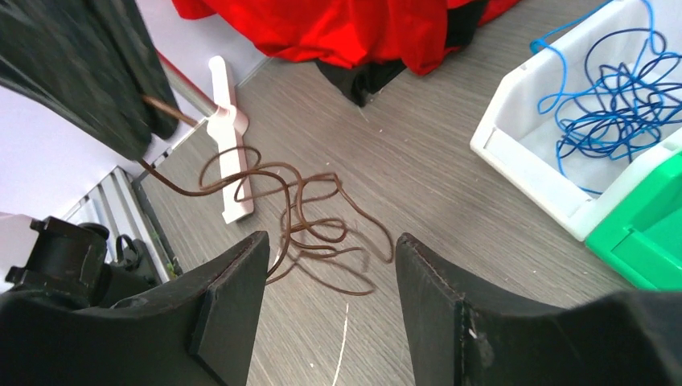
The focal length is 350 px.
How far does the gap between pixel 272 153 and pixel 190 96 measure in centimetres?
13.4

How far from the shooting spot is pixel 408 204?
344 millimetres

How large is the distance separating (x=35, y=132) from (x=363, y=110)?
501 millimetres

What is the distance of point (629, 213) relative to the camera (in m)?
0.212

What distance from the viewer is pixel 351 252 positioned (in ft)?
1.122

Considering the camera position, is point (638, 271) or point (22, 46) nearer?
point (22, 46)

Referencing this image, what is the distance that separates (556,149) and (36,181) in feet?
2.382

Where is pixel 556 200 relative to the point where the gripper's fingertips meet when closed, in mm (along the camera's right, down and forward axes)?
(164, -16, 103)

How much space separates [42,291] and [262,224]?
8.09 inches

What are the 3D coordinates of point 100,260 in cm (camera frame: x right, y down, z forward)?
(-23.3, 6.3, 33.9)

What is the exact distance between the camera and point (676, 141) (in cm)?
20.1

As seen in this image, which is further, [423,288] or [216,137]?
[216,137]

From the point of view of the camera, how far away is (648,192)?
0.666 feet

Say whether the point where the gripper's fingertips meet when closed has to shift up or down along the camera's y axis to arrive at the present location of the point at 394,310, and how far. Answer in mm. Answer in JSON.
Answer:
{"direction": "down", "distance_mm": 78}

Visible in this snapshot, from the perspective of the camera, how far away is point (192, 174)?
518mm

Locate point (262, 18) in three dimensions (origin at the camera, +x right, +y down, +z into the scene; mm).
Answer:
(-106, -256, 497)

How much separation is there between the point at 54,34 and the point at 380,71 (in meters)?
0.411

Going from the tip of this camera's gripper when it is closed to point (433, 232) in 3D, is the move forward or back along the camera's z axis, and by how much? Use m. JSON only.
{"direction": "forward", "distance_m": 0.168}

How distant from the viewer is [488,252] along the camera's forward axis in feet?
0.950

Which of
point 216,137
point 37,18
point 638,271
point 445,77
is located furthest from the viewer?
point 216,137

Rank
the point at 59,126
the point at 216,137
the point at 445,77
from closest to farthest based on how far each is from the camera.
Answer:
1. the point at 445,77
2. the point at 216,137
3. the point at 59,126

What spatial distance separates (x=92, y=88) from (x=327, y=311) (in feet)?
0.911

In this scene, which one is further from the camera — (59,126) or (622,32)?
(59,126)

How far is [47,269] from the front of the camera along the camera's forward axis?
0.296 metres

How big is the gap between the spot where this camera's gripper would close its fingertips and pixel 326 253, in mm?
208

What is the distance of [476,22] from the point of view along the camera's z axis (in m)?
0.407

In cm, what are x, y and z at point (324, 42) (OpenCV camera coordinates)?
(-1.7, -21.2, 47.4)
